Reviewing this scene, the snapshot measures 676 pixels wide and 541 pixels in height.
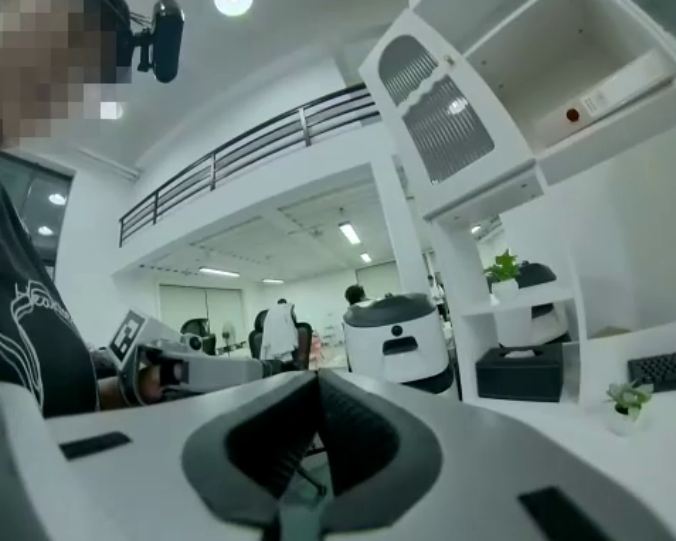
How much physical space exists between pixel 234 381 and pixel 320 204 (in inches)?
116.83

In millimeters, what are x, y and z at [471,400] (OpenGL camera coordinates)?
(347, -331, -462)

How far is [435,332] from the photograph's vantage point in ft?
3.25

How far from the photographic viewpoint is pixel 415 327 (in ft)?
3.23

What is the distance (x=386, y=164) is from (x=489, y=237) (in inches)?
180.03

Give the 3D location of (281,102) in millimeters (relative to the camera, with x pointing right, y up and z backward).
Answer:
(-799, 2512, -2630)

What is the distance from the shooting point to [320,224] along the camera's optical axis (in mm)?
3515

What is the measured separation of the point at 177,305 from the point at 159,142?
3783 millimetres

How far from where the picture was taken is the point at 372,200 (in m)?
3.06

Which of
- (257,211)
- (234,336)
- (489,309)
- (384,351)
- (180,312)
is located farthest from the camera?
(234,336)

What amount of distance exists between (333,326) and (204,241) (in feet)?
11.24

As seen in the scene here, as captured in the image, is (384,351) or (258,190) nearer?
(384,351)

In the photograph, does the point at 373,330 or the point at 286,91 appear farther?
the point at 286,91

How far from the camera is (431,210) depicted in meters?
0.52

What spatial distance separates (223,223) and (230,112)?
211.5 cm

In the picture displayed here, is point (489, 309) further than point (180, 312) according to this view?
No

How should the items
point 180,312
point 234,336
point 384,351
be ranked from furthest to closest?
point 234,336, point 180,312, point 384,351

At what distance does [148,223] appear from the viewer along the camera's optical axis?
3.02 meters

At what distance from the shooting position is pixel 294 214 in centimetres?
307.5

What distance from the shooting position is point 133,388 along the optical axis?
5.83 inches

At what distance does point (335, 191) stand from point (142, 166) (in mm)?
4442

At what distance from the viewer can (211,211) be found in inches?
95.78

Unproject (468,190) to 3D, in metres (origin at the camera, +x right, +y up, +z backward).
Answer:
(0.293, 0.176, -0.428)
